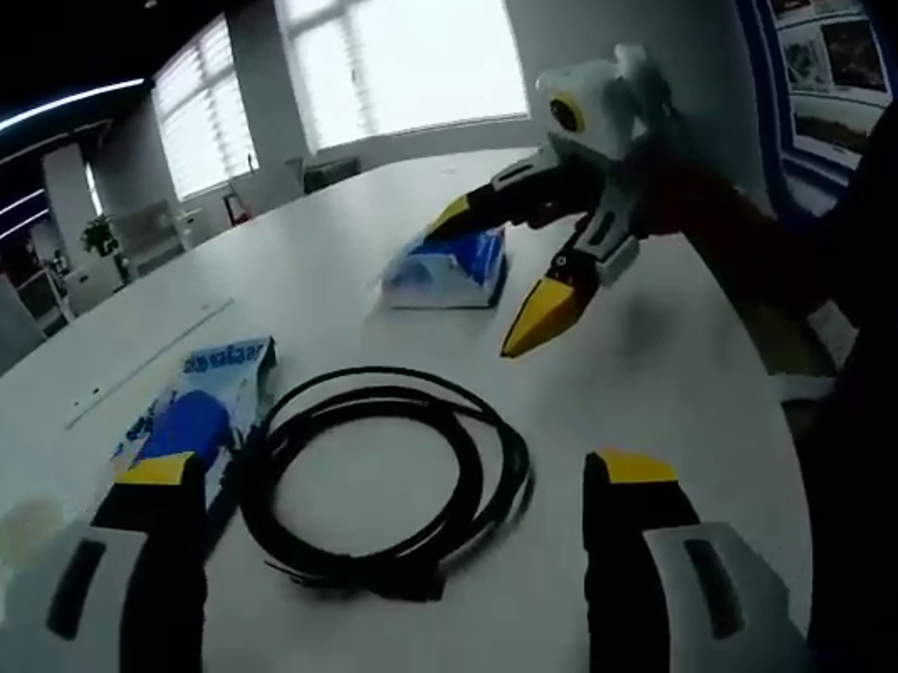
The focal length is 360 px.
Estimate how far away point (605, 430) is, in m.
0.158
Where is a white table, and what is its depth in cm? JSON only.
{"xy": [695, 388], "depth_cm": 15.7}
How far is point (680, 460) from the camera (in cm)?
12.3
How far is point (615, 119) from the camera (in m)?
0.154
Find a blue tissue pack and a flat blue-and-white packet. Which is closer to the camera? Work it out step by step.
Blue tissue pack: at (452, 271), depth ≈ 29.5 cm
Flat blue-and-white packet: at (200, 405), depth ≈ 22.0 cm
Depths: 22.0 < 29.5
Closer: flat blue-and-white packet
